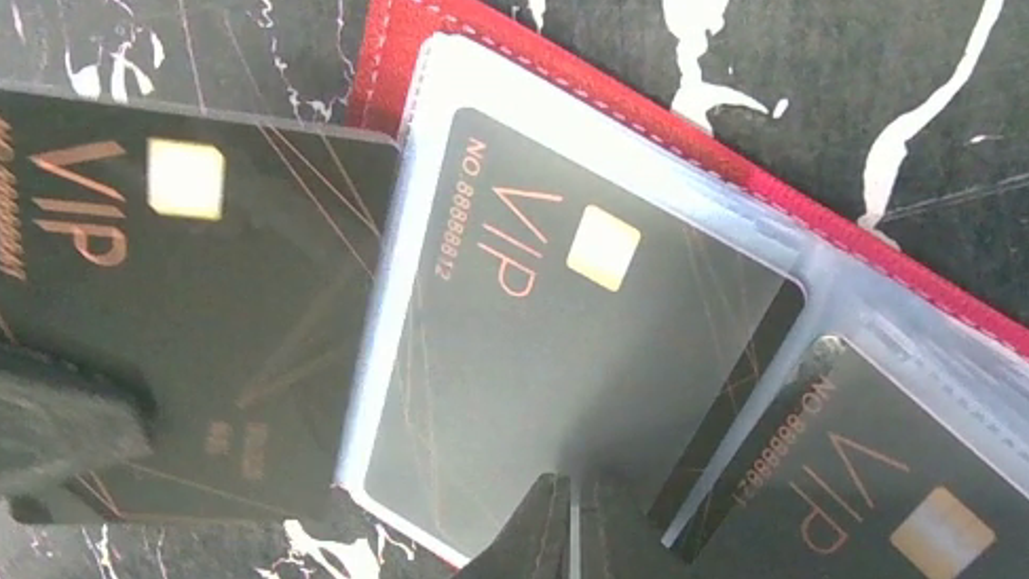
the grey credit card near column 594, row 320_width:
5.2 cm
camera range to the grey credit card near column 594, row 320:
12.8 cm
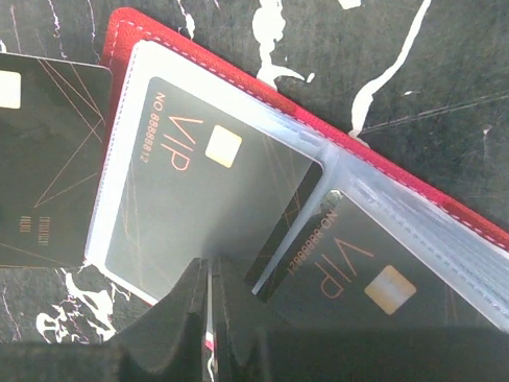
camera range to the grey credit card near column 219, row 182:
12.8 cm
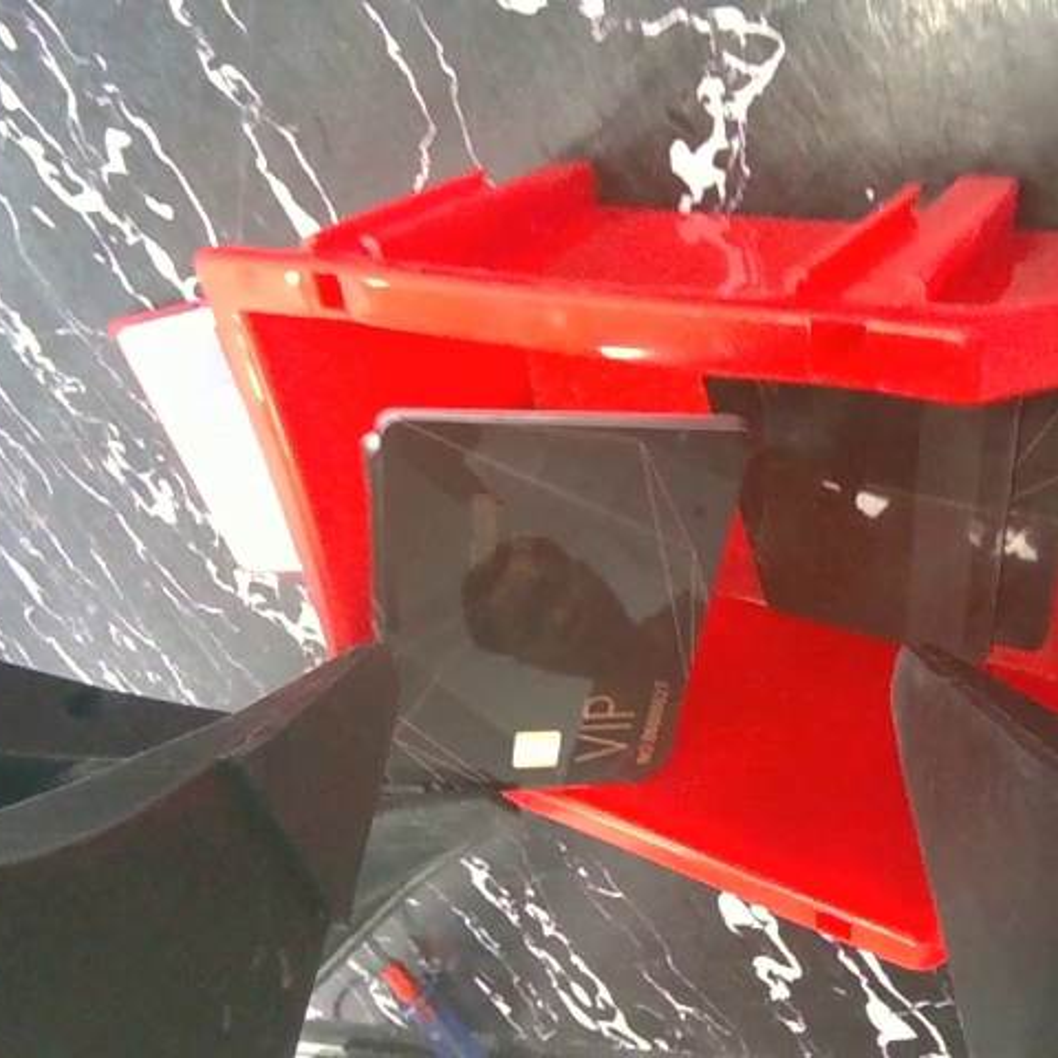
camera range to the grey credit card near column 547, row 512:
14.7 cm
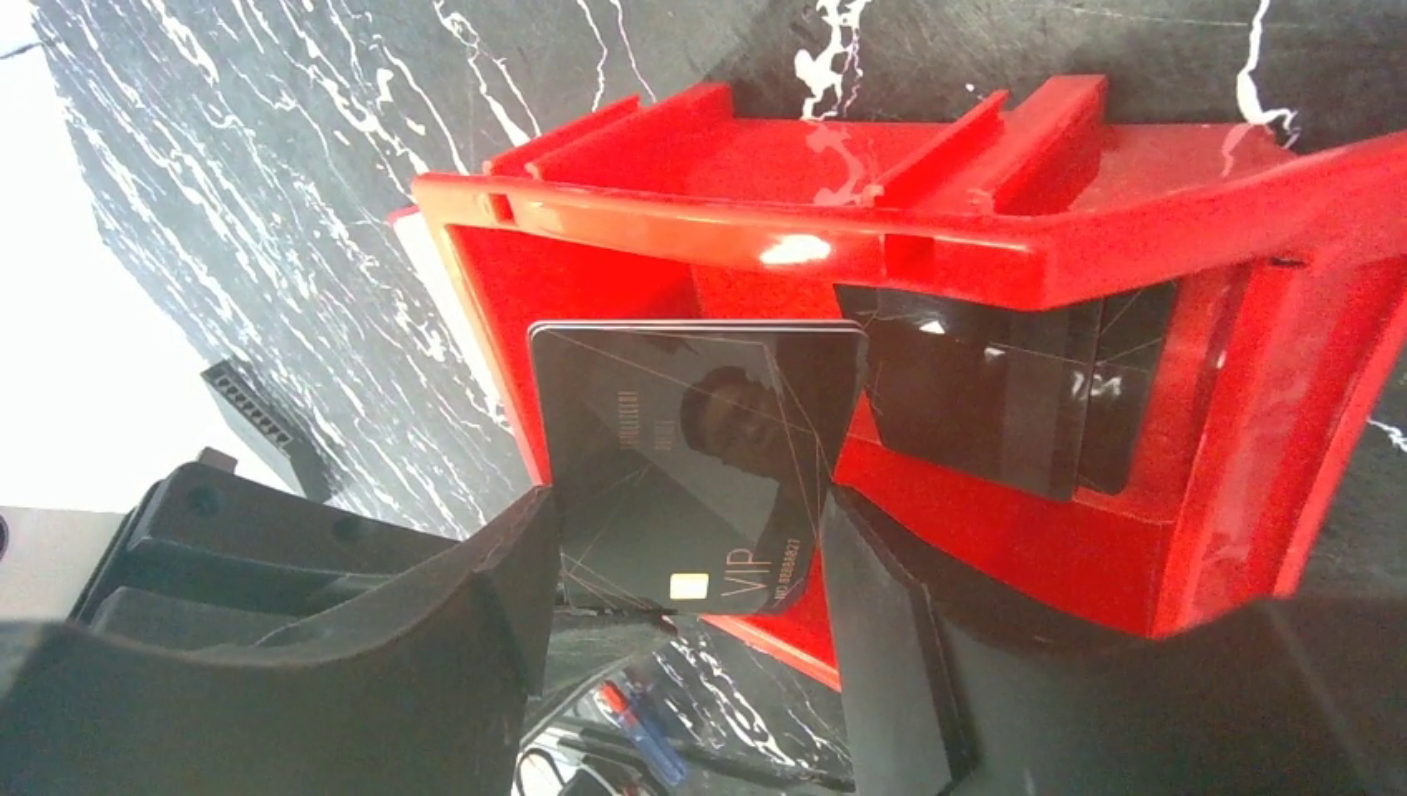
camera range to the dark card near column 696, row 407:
12.9 cm
